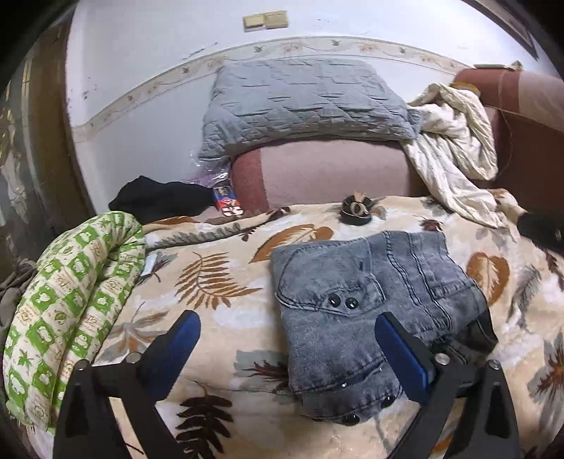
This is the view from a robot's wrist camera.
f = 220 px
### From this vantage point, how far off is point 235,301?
About 12.2 inches

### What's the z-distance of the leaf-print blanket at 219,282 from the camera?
About 13.6 inches

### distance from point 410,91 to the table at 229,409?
Table not found

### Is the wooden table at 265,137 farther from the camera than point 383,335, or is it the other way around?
Not found

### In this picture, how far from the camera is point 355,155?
About 20.8 inches

